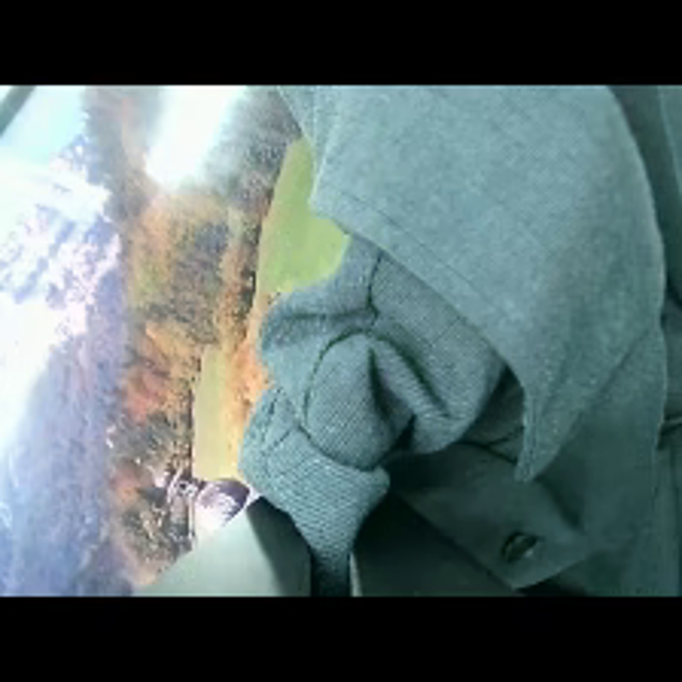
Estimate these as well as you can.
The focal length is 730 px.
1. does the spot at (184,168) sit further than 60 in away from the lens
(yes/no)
No
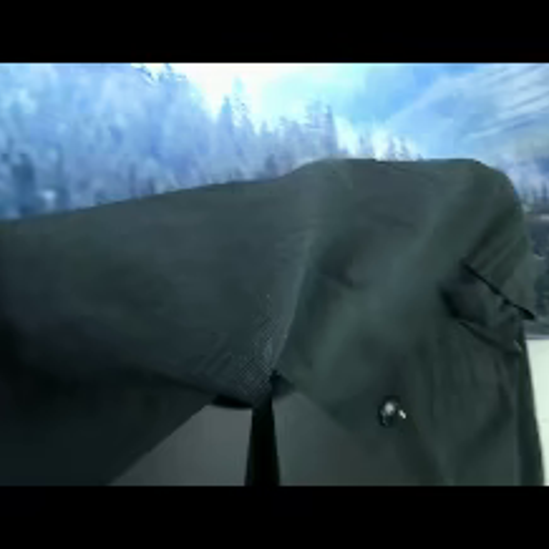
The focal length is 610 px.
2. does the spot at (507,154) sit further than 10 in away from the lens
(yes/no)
Yes
